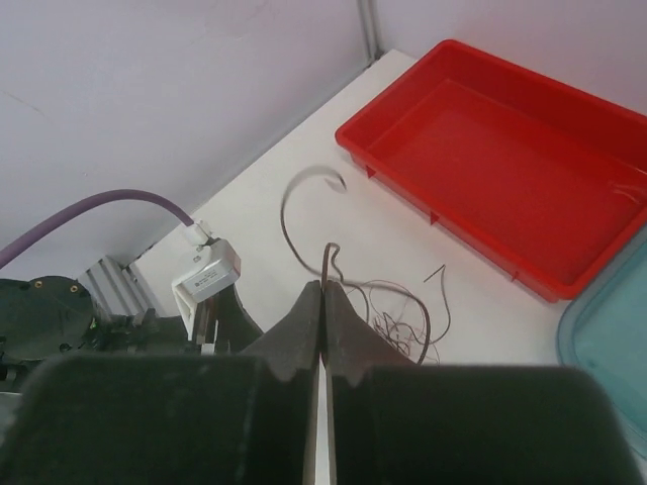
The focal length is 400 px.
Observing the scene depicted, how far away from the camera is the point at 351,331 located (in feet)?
0.303

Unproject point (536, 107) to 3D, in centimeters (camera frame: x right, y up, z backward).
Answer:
(35.6, 22.8, -64.5)

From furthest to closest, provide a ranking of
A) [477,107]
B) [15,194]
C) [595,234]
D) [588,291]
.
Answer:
[477,107] → [15,194] → [595,234] → [588,291]

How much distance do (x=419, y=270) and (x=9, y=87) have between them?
63.0cm

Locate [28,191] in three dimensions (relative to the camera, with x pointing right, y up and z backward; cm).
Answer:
(-47.3, 8.5, -62.2)

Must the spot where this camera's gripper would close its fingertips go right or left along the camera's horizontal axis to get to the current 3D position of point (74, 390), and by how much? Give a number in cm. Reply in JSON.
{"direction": "left", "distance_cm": 1.8}

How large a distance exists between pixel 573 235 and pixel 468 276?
6.25 inches

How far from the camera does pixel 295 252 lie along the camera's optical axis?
66.5 centimetres

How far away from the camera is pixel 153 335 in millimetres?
316

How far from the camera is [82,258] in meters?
0.758

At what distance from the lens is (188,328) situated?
0.299 meters

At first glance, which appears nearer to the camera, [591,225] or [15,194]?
[591,225]

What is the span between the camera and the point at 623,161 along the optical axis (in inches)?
22.98

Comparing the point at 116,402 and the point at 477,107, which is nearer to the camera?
the point at 116,402

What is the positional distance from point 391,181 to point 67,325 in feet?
1.548

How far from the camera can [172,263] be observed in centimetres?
72.5

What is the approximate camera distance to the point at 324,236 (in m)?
0.666

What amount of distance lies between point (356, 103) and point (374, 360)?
79.9cm

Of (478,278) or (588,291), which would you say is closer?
(588,291)

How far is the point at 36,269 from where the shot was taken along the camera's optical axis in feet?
2.322

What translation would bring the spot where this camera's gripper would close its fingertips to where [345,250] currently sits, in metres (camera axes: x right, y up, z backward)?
(0.038, 0.009, -0.494)

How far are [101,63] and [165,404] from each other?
0.698 m

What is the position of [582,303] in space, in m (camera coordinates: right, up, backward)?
(0.297, -0.068, -0.439)

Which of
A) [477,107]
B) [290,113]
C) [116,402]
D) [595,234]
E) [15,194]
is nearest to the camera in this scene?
[116,402]

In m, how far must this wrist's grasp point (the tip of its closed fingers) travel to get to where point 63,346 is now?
0.194

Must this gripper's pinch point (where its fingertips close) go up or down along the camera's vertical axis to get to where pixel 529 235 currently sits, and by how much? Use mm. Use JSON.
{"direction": "up", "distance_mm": 30}

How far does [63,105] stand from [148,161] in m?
0.165
